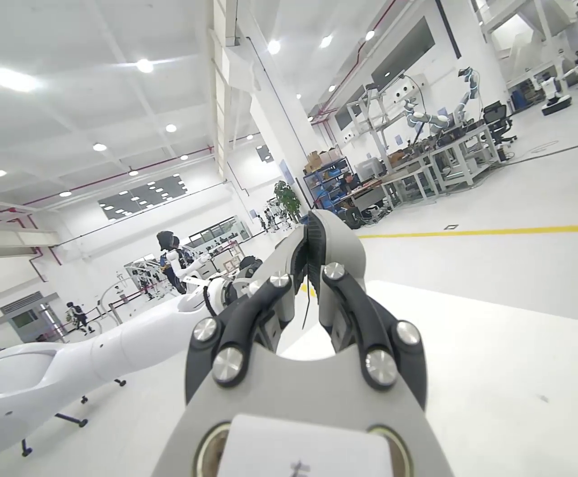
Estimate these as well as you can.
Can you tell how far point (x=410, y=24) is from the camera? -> 197.9in
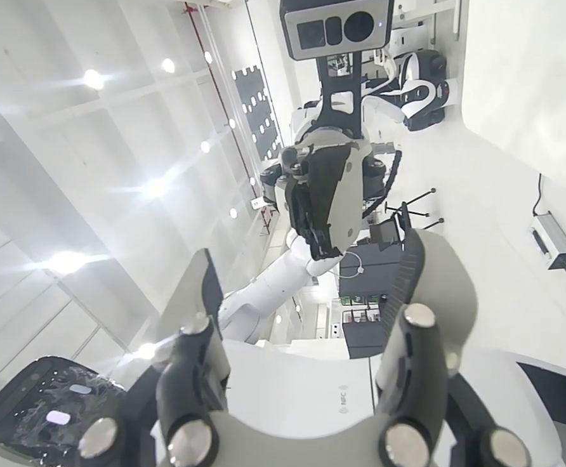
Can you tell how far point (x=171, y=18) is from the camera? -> 236.5in
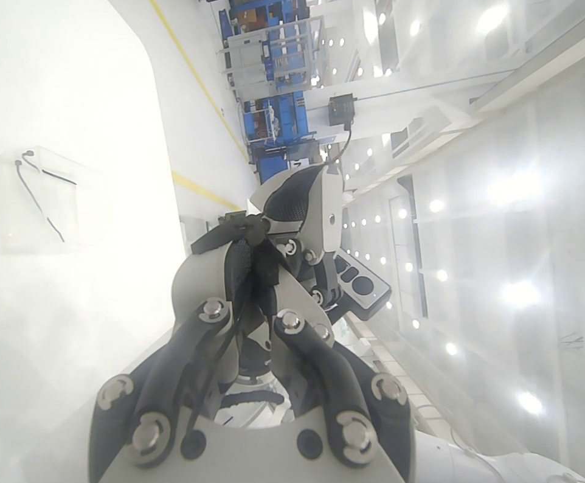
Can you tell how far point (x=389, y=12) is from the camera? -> 314.0in
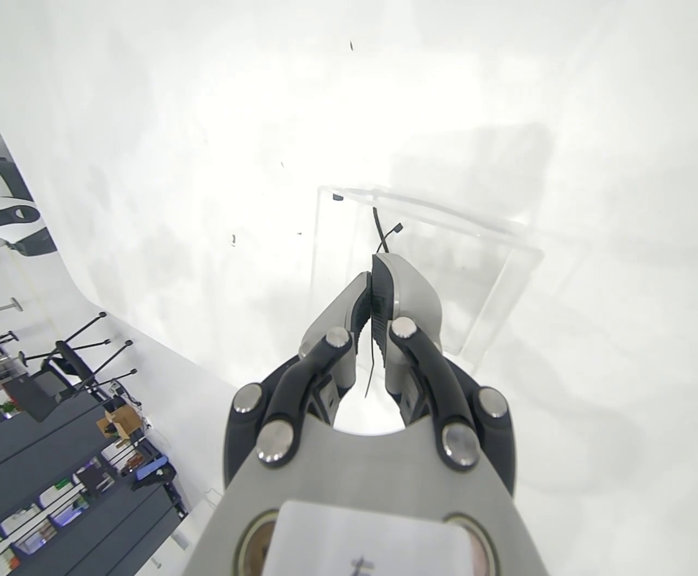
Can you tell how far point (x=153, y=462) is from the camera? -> 140.8in
